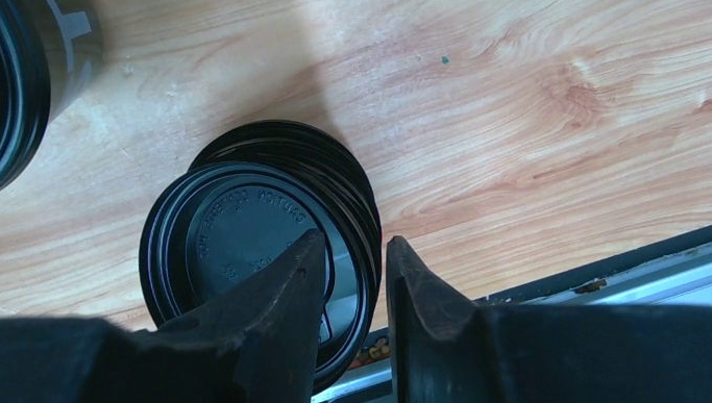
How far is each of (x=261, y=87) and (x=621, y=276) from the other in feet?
0.888

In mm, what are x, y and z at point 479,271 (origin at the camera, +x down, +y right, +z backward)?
(43, 76, -275)

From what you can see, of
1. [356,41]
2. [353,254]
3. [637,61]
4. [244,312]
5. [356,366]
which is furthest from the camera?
[356,366]

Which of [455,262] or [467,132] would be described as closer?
[467,132]

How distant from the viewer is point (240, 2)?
196mm

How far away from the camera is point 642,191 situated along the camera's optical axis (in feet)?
0.868

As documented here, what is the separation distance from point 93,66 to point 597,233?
11.13 inches

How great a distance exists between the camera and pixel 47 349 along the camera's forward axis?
0.034 metres

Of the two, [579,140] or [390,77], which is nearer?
[390,77]

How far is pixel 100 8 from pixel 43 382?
20.4 cm

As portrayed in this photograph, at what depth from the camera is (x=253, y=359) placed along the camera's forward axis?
2.69 inches

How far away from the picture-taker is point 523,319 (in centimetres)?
3.4

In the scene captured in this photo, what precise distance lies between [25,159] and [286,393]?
0.323 feet

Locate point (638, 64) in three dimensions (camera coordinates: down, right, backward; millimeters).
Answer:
(-74, 151, -230)

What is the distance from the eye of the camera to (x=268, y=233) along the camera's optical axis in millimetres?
167

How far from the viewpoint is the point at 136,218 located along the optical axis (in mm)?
233

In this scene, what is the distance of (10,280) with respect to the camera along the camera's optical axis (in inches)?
9.42

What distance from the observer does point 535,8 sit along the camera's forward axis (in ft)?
0.693

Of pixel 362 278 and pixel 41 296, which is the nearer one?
pixel 362 278

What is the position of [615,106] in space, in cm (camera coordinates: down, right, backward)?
(-5.2, 14.3, -23.9)

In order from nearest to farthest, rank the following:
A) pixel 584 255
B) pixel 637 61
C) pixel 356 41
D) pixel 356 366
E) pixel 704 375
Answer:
pixel 704 375, pixel 356 41, pixel 637 61, pixel 584 255, pixel 356 366

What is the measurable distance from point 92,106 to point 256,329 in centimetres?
18.3

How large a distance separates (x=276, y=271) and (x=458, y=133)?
0.156 meters
